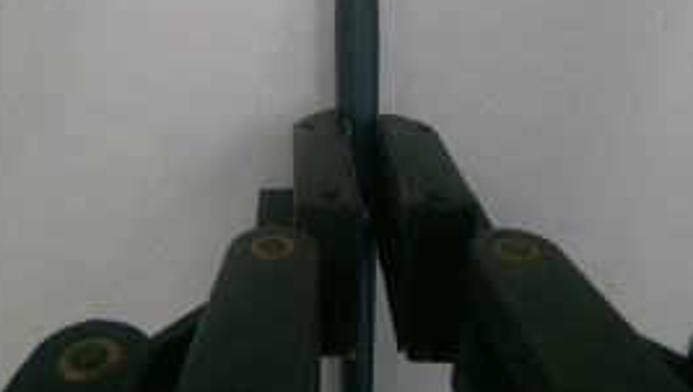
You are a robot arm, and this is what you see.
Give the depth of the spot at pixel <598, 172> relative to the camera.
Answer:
11.9cm
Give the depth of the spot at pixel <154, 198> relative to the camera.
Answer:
10.4cm
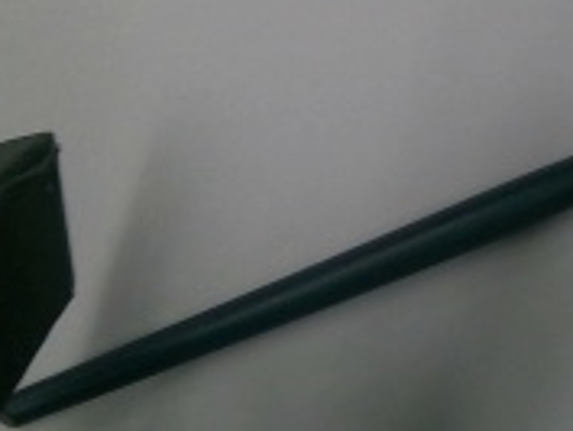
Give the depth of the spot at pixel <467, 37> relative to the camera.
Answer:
11.9cm
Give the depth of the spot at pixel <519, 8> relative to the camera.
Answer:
11.9cm
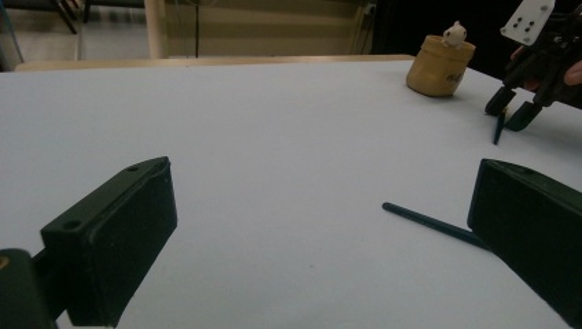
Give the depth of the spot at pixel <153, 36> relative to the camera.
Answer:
155.8cm
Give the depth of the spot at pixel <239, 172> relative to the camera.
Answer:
23.6cm
